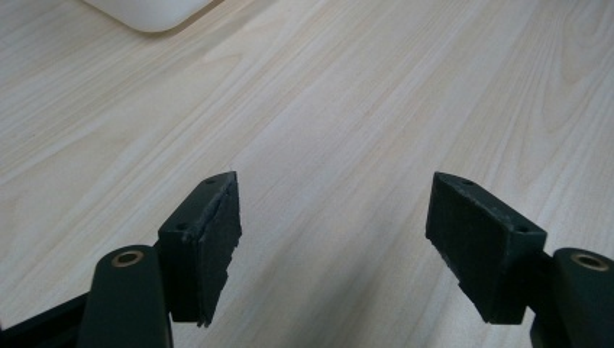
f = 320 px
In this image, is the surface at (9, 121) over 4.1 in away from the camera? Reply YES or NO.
YES
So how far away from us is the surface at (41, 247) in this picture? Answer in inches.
Somewhere near 5.2 in.
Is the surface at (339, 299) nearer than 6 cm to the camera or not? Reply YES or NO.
NO
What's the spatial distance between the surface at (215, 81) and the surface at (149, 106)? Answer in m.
roughly 0.037 m
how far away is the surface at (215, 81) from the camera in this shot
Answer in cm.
The surface at (215, 81) sits about 17.8 cm away.
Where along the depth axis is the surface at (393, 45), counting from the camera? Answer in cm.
That's 19.5 cm.
